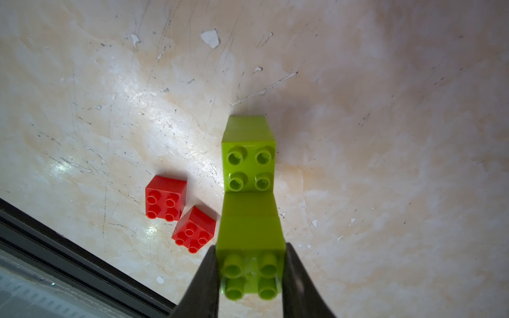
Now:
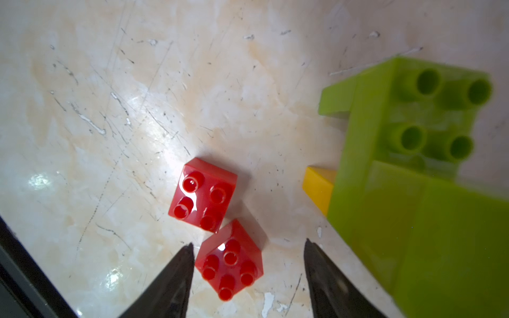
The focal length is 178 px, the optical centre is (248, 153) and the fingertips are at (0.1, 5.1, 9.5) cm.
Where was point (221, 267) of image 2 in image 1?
[187, 237]
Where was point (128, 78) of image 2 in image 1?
[91, 134]
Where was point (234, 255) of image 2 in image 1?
[191, 230]
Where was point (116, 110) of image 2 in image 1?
[92, 156]
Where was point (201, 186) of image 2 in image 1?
[158, 198]
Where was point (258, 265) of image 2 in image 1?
[209, 231]
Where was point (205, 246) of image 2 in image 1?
[177, 226]
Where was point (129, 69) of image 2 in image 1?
[90, 128]
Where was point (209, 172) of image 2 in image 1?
[162, 188]
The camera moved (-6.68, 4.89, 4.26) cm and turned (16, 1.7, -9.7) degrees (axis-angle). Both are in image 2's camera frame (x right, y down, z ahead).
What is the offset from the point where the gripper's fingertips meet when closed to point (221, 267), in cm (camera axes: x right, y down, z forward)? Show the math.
Match in image 1: (187, 237)
Lens distortion: small
Corrected for the turn = (187, 237) rotated by (-16, -1.7, 9.7) degrees = (148, 295)
Disparity in x = 148 − 221 = -73 px
Pixels from centre = 148 − 248 = -100 px
Depth = (focal length × move right − pixels from centre × move ahead) / disparity = (178 × (-6.68) − (-100) × 4.26) / (-73) = (-1189.04 − (-426)) / (-73) = -763.04 / (-73) = 10.5 cm
Right of the camera ≈ -1.6 cm
Down from the camera ≈ 6.3 cm
From the fingertips = (right, down, depth) − fingertips = (-1.6, 6.3, 10.5) − (0.1, 5.1, 9.5) = (-1.7, 1.2, 1.0) cm
If I closed now, would that point be between the fingertips? maybe
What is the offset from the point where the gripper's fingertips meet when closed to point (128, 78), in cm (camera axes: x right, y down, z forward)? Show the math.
Match in image 1: (91, 134)
Lens distortion: small
Corrected for the turn = (91, 134) rotated by (-16, -1.7, 9.7) degrees = (85, 157)
Disparity in y = 157 − 78 = 79 px
Pixels from centre = 157 − 153 = 4 px
Depth = (focal length × move down − pixels from centre × move ahead) / disparity = (178 × 4.89 − 4 × 4.26) / 79 = (870.42 − 17.04) / 79 = 853.38 / 79 = 10.8 cm
Right of the camera ≈ -7.3 cm
Down from the camera ≈ -4.2 cm
From the fingertips = (right, down, depth) − fingertips = (-7.3, -4.2, 10.8) − (0.1, 5.1, 9.5) = (-7.4, -9.3, 1.3) cm
If I closed now, would that point be between the fingertips? no
